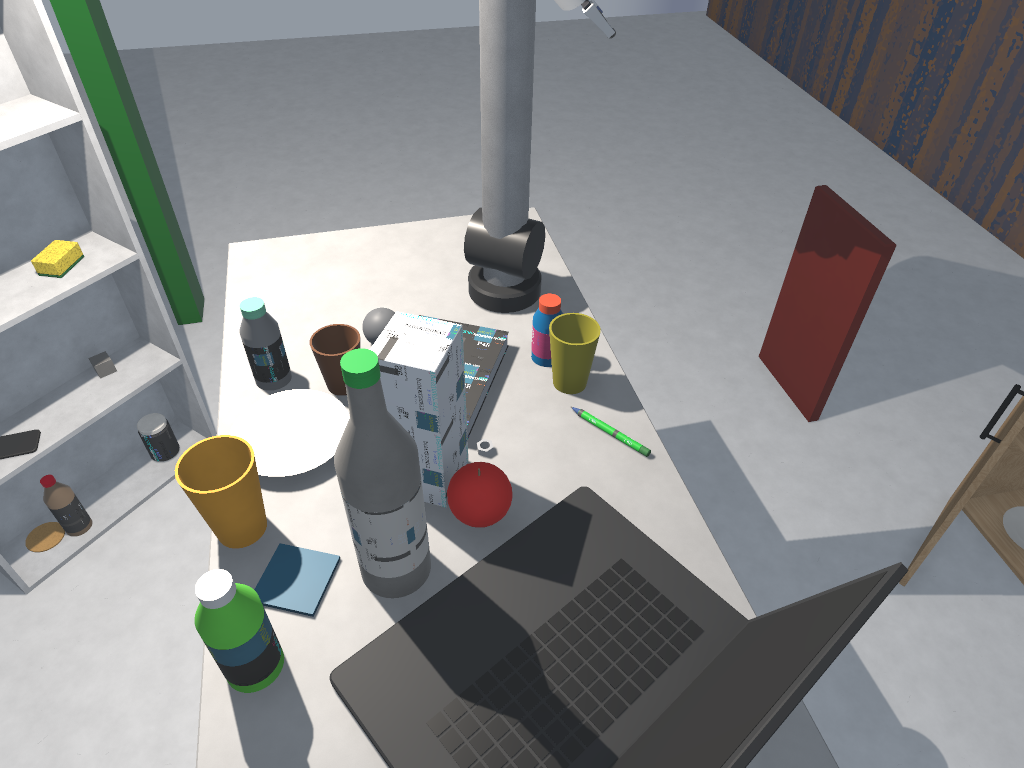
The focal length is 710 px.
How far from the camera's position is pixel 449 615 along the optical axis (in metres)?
0.72

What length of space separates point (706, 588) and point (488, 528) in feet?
0.81

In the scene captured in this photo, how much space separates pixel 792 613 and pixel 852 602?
0.323ft

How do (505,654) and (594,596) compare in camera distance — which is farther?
(594,596)

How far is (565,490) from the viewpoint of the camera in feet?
2.81

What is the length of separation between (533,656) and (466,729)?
9.3 centimetres

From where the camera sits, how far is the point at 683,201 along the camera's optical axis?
3.11 meters

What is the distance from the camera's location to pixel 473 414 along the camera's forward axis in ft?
3.03

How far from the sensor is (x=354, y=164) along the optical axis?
10.897ft

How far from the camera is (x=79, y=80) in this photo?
13.176 ft

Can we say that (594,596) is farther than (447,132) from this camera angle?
No

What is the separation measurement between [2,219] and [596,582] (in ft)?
4.85

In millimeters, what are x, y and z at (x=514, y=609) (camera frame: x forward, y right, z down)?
(729, 3, 231)

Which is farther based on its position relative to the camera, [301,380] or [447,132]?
[447,132]

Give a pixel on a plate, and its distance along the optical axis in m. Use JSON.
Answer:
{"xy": [292, 430], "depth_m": 0.915}

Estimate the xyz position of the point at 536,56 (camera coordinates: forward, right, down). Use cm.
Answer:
(439.2, 15.1, -202.4)

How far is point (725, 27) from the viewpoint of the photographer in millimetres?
4798

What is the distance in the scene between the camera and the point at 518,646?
2.296ft
